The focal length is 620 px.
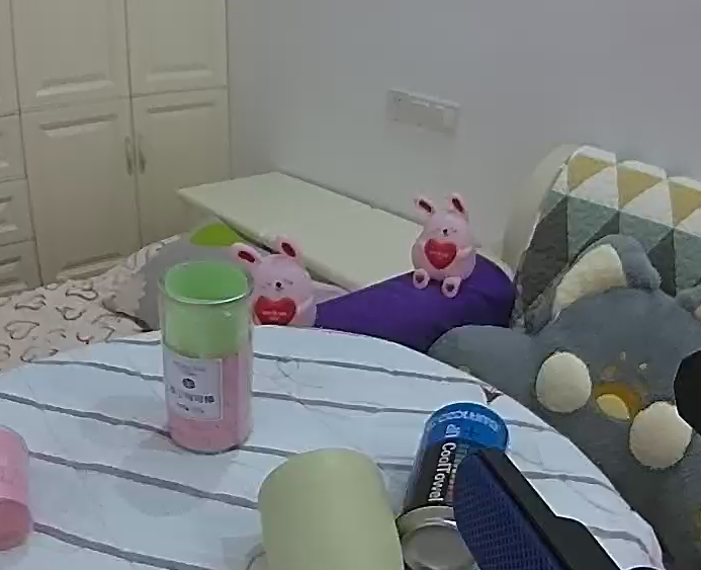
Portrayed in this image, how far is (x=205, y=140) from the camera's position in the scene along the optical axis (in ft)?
7.312

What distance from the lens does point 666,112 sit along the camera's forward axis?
1.080 m

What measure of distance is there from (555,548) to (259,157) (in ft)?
7.139

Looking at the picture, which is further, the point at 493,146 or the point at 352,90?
the point at 352,90

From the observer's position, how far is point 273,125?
6.776ft

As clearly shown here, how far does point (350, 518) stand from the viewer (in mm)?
317

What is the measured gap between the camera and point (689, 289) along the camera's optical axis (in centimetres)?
85.6

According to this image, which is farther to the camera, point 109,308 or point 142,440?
point 109,308

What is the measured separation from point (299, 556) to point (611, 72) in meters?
1.162

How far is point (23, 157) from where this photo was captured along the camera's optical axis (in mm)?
1783

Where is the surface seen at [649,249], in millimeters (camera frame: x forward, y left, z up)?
(967, -513, 55)

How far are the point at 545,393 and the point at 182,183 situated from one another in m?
1.687

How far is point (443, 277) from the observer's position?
3.478 feet

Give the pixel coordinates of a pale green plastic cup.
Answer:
(331, 554)

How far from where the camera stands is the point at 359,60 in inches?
66.25

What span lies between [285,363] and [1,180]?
64.44 inches

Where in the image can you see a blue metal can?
[448,483]

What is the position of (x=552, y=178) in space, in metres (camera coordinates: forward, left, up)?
(1.143, -0.395, 0.196)

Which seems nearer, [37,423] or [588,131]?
[37,423]
